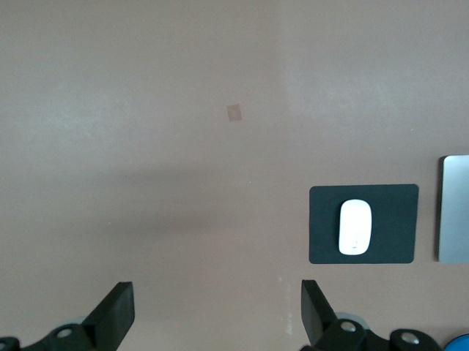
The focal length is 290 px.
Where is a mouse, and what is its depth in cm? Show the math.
Location: (355, 227)
Endpoints: (353, 254), (357, 199)
Apparent size = √((357 - 353)² + (254 - 199)²) = 55 px
True size ≈ 11.2 cm
Distance from the camera = focal length × true size / apparent size = 290 × 11.2 / 55 = 59.1 cm
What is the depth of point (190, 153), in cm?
55.5
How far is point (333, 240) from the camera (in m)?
0.570
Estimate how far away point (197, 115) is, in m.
0.541
